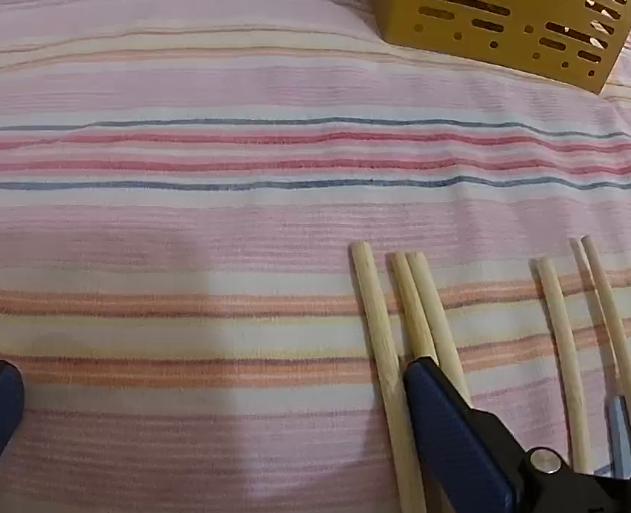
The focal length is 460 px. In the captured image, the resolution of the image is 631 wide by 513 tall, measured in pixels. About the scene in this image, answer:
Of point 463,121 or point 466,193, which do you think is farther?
point 463,121

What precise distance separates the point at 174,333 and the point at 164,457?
0.108 feet

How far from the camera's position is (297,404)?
0.11m

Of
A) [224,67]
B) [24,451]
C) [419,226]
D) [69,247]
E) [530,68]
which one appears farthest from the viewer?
[530,68]

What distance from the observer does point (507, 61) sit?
223 millimetres

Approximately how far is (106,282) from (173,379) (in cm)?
3.5

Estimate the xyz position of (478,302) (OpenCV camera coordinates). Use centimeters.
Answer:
(5.1, 1.4, 13.6)

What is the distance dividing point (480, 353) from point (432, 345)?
1.6 cm

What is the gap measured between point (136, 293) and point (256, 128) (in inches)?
2.97

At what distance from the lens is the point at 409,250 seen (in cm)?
14.2

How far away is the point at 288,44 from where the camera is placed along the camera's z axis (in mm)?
193

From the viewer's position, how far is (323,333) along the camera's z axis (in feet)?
0.40

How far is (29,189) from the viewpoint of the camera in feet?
0.42

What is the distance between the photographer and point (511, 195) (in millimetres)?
163

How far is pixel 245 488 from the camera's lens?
0.320 ft

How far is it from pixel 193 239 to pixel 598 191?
17.2 cm

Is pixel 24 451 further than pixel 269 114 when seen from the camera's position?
No

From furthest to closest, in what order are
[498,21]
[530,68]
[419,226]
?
1. [530,68]
2. [498,21]
3. [419,226]

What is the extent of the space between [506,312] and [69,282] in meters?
0.13

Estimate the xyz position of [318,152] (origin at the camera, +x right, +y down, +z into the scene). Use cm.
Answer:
(0.2, -3.6, 15.8)

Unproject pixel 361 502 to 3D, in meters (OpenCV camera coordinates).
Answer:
(0.014, 0.059, 0.100)

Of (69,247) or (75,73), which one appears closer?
(69,247)

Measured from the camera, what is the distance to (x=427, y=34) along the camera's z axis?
0.693 feet
